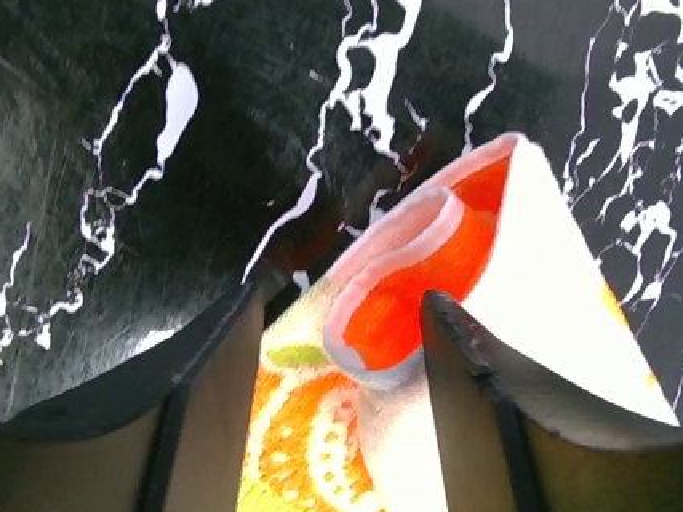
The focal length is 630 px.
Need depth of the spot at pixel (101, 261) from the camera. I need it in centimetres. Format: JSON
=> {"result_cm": 16.9}
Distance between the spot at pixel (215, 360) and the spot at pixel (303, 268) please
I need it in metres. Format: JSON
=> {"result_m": 0.090}
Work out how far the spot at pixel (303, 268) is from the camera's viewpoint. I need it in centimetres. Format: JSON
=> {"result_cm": 19.1}
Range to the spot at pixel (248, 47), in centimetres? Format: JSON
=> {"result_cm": 16.8}
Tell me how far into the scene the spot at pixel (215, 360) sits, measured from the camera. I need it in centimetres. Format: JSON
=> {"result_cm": 10.3}
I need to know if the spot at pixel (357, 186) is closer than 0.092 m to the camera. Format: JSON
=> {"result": false}
